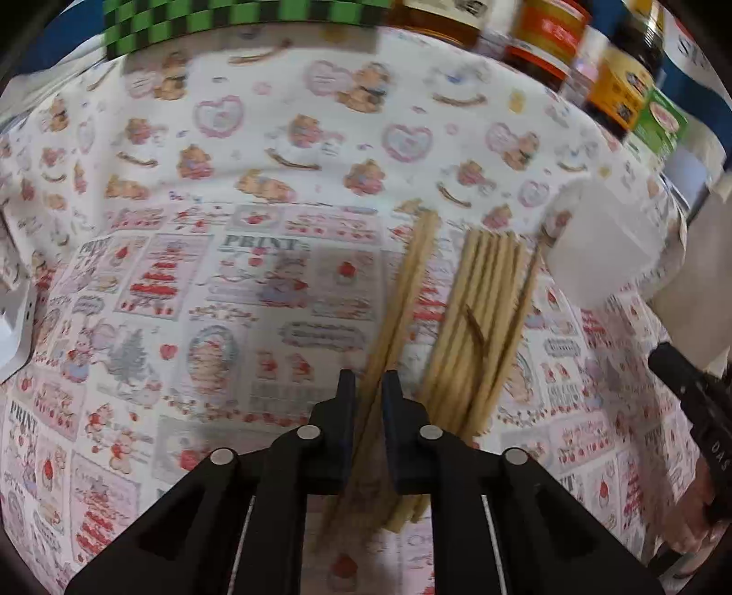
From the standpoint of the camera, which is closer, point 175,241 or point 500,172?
point 175,241

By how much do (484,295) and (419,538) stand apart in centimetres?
15.2

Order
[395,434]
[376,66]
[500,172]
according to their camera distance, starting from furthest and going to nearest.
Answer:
[500,172] > [376,66] > [395,434]

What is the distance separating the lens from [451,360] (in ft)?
0.484

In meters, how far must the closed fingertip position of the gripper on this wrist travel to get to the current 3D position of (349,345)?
0.022

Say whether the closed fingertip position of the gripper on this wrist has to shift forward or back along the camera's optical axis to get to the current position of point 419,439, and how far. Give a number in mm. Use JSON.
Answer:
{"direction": "back", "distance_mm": 59}

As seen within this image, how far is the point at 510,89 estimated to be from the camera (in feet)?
0.427

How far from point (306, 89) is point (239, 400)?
7.08 inches

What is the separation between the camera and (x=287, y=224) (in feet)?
0.635

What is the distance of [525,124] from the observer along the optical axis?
6.02 inches

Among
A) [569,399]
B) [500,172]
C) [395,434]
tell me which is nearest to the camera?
[395,434]

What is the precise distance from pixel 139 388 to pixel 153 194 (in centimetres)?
16.3

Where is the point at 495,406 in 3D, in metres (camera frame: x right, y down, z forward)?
(0.073, 0.056, 0.138)

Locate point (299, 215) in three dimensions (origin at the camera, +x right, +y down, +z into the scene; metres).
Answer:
(-0.049, -0.068, 0.202)

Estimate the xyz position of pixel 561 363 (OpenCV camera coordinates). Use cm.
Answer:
(14.2, 4.2, 16.4)

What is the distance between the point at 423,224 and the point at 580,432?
0.200 m

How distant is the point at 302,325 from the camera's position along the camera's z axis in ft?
0.486

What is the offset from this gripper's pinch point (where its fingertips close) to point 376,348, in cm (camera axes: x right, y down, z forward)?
(0.7, -1.2, 1.7)

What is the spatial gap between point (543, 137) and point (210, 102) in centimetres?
24.4

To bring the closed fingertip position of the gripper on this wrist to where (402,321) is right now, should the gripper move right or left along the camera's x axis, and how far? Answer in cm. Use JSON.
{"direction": "right", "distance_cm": 2.2}

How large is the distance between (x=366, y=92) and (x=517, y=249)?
0.183 metres

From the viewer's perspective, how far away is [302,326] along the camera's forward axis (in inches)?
5.83

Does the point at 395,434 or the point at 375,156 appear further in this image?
the point at 375,156

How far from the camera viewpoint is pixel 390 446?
0.076 m

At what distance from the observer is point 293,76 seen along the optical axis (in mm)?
124

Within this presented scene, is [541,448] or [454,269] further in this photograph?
[454,269]

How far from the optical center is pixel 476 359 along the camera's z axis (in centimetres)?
15.1
